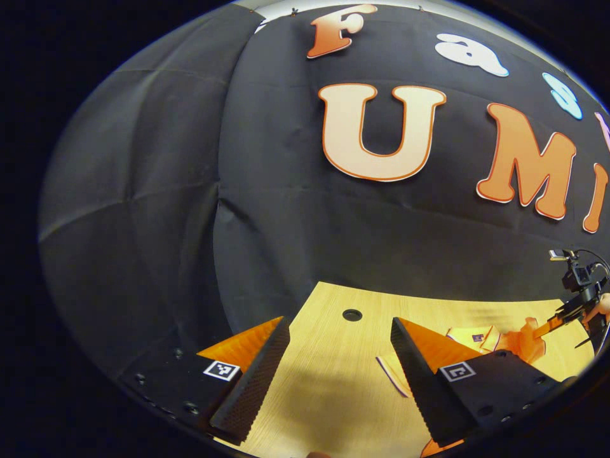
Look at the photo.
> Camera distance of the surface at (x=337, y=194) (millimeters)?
around 539 millimeters
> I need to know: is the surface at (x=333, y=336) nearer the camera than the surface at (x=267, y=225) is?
yes
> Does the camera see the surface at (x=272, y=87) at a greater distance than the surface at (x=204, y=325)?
no
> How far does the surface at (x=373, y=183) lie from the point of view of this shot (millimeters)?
around 488 millimeters
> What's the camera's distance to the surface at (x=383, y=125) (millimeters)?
around 417 millimeters
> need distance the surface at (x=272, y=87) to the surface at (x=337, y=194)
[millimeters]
around 425 millimeters
